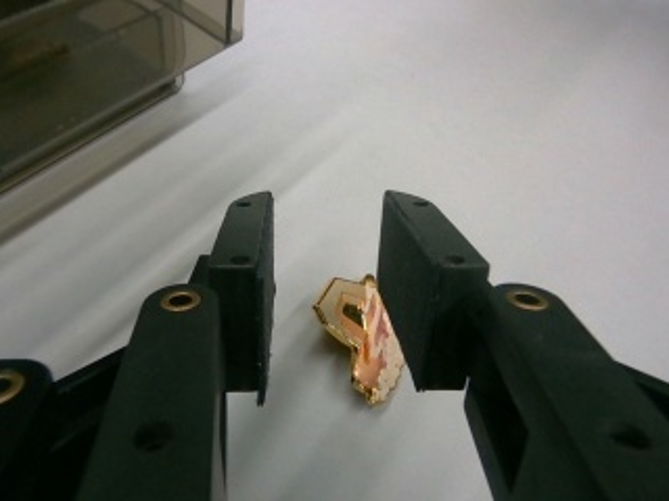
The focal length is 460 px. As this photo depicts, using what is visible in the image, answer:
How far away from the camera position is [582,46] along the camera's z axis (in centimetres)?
25.7

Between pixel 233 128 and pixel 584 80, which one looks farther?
pixel 584 80

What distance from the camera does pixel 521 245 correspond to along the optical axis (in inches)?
6.52

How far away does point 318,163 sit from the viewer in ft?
0.548

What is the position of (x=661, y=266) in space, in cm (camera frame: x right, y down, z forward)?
(11.8, 0.6, 17.4)

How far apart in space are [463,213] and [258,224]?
103mm

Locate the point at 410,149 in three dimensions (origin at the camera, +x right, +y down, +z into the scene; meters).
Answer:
(0.030, -0.040, 0.182)

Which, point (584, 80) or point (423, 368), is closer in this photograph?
point (423, 368)

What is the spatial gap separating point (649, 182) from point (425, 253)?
168 mm

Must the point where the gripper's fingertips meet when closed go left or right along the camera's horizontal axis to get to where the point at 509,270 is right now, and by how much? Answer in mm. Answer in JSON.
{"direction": "right", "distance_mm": 58}

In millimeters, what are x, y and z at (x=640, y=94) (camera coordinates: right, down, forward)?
(153, -78, 240)

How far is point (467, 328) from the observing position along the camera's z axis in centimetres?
8.1

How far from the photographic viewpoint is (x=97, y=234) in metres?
0.132

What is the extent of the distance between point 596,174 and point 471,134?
0.054 meters

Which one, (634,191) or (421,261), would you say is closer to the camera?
(421,261)

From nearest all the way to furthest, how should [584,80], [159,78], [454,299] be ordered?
[454,299]
[159,78]
[584,80]

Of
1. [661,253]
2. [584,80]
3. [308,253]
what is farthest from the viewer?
[584,80]

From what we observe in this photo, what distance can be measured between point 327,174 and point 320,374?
7.4 cm

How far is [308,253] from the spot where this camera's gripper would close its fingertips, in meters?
0.034

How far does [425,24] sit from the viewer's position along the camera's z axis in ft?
0.780

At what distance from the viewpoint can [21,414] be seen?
0.048 meters

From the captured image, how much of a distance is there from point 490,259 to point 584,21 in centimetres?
20.2

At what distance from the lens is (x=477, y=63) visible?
0.227 meters

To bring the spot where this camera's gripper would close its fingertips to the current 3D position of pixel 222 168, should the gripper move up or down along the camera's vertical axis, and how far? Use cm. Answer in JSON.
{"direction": "up", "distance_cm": 3.1}

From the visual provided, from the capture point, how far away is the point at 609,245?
0.175 meters

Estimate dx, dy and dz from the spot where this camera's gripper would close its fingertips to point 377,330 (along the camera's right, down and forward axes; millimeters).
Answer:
(11, 20, 15)

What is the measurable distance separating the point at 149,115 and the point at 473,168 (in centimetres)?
12.6
